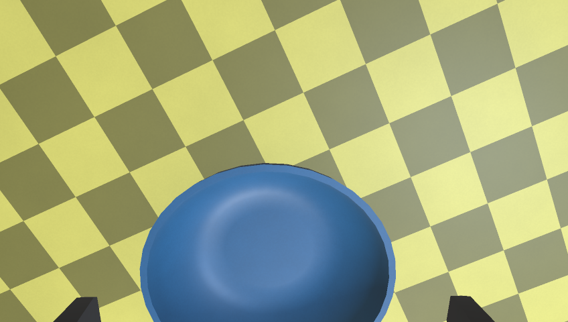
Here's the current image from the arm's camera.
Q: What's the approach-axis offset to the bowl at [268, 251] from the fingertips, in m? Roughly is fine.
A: 0.12 m.
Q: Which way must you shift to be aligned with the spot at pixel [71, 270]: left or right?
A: Left.
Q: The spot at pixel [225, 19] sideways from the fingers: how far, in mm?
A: Left by 20 mm.
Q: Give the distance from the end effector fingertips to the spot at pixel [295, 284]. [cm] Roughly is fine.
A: 14 cm.
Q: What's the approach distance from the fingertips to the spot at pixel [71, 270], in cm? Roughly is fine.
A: 12 cm.
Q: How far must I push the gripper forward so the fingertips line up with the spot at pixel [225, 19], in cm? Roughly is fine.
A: 12 cm.
